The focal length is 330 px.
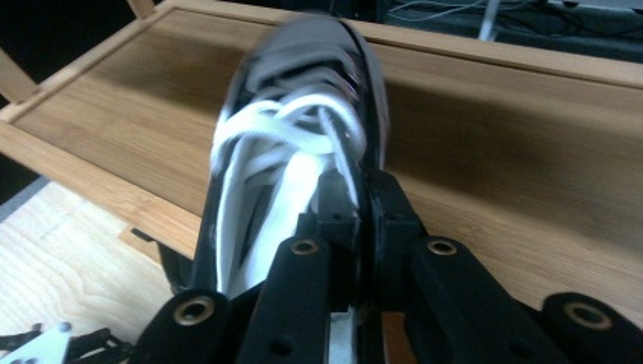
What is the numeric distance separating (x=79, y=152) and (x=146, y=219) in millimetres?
94

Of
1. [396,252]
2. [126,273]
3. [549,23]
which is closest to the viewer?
[396,252]

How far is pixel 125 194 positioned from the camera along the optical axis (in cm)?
19.4

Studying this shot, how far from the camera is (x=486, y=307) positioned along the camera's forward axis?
55 millimetres

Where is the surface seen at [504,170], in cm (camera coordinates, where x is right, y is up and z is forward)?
(9.8, 0.6, 17.5)

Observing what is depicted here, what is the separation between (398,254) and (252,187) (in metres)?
0.061

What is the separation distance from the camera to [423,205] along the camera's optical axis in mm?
169

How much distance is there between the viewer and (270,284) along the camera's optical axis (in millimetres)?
61

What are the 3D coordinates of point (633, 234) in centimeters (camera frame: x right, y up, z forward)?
(13.9, -2.4, 14.6)

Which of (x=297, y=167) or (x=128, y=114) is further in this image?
(x=128, y=114)

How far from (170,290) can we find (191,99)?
194 mm

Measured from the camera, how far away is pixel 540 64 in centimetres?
21.4

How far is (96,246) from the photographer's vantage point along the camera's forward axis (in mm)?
403

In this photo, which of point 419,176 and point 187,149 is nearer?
point 419,176

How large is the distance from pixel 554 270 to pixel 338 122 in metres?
0.117

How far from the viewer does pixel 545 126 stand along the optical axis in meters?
0.188

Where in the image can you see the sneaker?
(304, 143)

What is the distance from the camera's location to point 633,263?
0.456 feet
